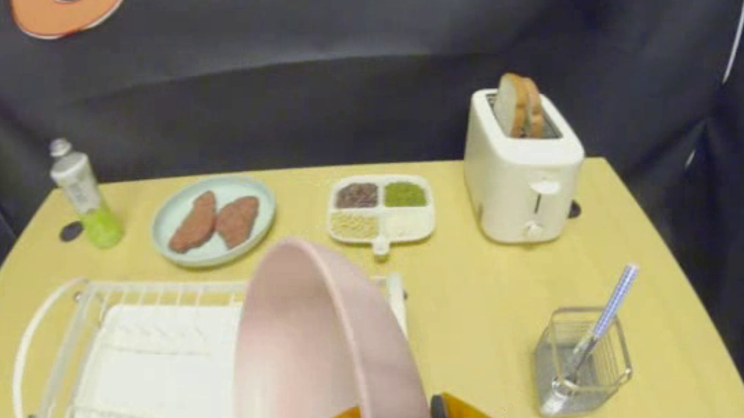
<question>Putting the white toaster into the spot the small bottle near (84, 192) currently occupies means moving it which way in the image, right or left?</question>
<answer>Left.</answer>
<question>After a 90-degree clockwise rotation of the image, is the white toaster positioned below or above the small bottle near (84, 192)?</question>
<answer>Below.</answer>
